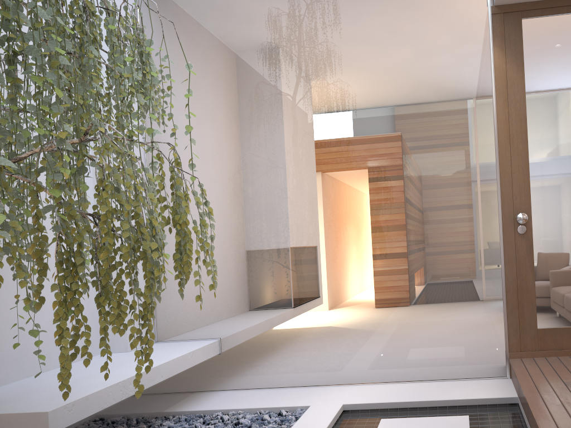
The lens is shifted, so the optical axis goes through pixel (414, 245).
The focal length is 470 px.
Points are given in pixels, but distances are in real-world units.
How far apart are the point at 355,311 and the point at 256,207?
1062 millimetres

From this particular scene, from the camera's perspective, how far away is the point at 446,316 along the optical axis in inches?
131

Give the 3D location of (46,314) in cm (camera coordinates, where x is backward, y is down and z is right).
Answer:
(-280, 41, -221)

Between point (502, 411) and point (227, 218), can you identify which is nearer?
point (502, 411)

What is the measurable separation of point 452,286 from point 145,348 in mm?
2169

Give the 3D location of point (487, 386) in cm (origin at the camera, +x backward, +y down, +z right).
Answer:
(-314, 94, 49)

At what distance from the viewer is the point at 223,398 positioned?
3280mm

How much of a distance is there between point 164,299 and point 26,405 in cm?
142

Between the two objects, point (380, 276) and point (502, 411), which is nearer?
point (502, 411)

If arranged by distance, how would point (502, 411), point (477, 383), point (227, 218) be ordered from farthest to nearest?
point (227, 218) > point (477, 383) > point (502, 411)

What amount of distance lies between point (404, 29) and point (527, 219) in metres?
1.61

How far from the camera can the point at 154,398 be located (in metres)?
3.41

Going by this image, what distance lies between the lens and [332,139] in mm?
3372

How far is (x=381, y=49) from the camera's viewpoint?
333 centimetres

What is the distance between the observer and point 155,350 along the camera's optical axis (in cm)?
321

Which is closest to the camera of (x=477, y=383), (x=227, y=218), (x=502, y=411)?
(x=502, y=411)

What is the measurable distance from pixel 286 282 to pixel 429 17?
213 cm

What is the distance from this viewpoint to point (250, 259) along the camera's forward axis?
3431 millimetres

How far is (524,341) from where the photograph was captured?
3.27 m

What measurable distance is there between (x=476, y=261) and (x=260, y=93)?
2.00 metres

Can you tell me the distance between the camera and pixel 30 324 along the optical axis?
2.70 meters

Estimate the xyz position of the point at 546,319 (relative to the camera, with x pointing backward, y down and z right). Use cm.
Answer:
(-326, 51, 91)
